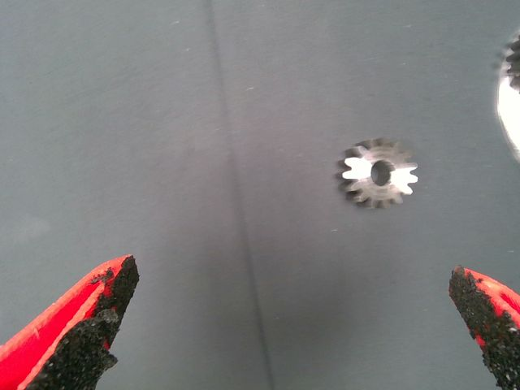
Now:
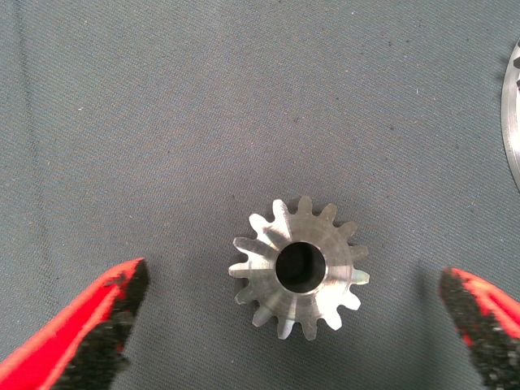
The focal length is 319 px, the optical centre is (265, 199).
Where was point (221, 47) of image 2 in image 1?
[329, 49]
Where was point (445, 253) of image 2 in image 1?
[456, 173]
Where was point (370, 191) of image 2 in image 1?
[414, 136]
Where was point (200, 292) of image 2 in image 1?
[318, 193]
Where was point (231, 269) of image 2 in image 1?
[344, 174]
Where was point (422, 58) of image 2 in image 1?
[449, 55]
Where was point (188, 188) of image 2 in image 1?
[311, 134]
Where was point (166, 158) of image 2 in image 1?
[299, 116]
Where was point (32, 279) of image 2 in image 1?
[227, 184]
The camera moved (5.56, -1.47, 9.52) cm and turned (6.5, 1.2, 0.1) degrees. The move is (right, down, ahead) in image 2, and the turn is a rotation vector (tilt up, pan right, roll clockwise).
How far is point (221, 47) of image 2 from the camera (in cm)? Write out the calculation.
Match in image 1: (329, 49)
Lens distortion: small
Corrected for the turn = (329, 49) rotated by (-6.5, -1.2, -0.1) degrees = (319, 92)
Parallax in x = 319 - 221 = 98 px
Pixels from centre = 319 - 265 = 54 px
Depth = (focal length * move right - pixels from centre * move ahead) / parallax = (319 * 5.56 - 54 * 9.52) / 98 = (1773.64 - 514.08) / 98 = 1259.56 / 98 = 12.9 cm
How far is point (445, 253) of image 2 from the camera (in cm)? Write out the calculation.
Match in image 1: (456, 173)
Lens distortion: small
Corrected for the turn = (456, 173) rotated by (-6.5, -1.2, -0.1) degrees = (446, 209)
Parallax in y = 209 - 253 = -44 px
Pixels from centre = 209 - 199 = 10 px
Depth = (focal length * move down - pixels from centre * move ahead) / parallax = (319 * (-1.47) - 10 * 9.52) / (-44) = (-468.93 - 95.2) / (-44) = -564.13 / (-44) = 12.8 cm
